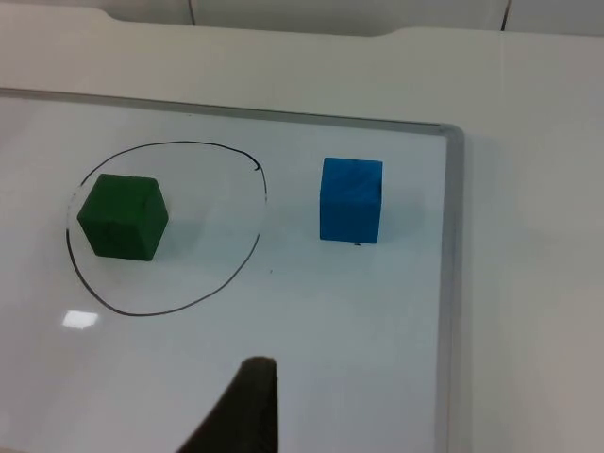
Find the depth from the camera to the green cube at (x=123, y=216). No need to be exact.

~17 in

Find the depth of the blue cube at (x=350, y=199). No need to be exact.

~17 in

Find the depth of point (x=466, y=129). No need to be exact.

~23 in

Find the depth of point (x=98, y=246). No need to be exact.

~18 in

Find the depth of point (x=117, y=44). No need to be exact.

~28 in

